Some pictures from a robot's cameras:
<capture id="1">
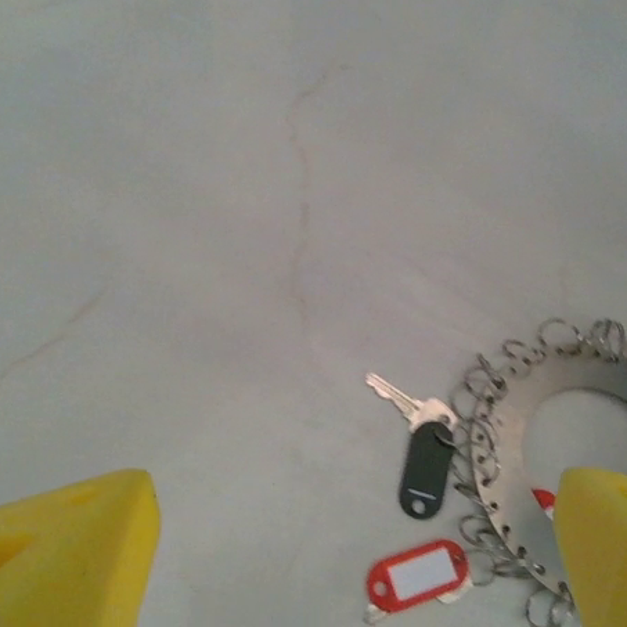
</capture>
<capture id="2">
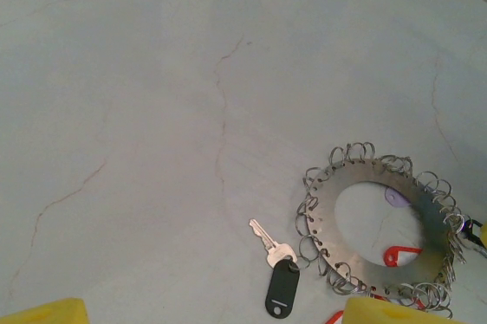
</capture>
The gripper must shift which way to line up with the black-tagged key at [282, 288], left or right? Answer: Relative to the end effector, the black-tagged key at [282, 288] falls on the right.
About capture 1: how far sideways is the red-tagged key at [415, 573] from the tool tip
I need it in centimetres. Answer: The TCP must translate sideways to align with the red-tagged key at [415, 573], by 2.9 cm right.
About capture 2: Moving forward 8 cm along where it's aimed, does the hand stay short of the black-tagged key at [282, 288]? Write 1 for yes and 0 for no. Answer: 1
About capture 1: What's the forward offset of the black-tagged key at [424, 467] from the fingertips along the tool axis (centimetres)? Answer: The black-tagged key at [424, 467] lies ahead of the gripper tips, along the gripper axis, by 13.9 cm.
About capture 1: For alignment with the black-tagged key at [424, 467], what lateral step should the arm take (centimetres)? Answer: The lateral offset of the black-tagged key at [424, 467] from the gripper fingertips is 3.5 cm right.
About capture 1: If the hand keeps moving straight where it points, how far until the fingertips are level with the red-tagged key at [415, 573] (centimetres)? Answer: Along the gripper's pointing direction, the red-tagged key at [415, 573] lies ahead of the fingertips by 10.1 cm.
